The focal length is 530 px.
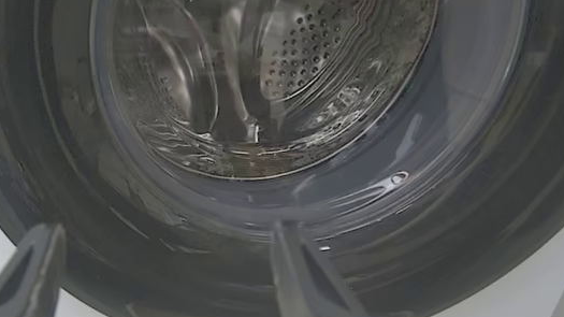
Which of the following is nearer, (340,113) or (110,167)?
(110,167)

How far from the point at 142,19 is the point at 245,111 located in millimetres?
118

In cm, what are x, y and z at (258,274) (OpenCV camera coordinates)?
(-2.0, 9.8, 44.0)

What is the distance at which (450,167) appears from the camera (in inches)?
18.01

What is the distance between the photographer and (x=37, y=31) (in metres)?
0.311

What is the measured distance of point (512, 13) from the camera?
1.354 ft

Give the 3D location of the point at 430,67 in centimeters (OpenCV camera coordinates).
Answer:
(11.7, -7.3, 46.3)

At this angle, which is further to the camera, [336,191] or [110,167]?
[336,191]

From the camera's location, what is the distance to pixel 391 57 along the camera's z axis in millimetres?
465

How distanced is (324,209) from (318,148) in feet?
0.178

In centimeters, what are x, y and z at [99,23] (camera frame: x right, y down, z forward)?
(-12.1, -9.0, 34.1)

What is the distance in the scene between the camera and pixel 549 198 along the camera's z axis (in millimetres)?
458

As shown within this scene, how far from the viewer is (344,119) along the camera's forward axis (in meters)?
0.480

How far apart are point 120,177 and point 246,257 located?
0.126 meters

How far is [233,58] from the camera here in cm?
42.8

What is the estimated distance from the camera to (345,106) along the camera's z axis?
476 millimetres

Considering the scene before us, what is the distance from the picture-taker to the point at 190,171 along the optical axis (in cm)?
43.2

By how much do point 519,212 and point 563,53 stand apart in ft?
0.416

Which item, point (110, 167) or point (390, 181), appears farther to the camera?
point (390, 181)

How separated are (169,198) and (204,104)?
83mm

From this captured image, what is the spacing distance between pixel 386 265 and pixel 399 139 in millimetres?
108
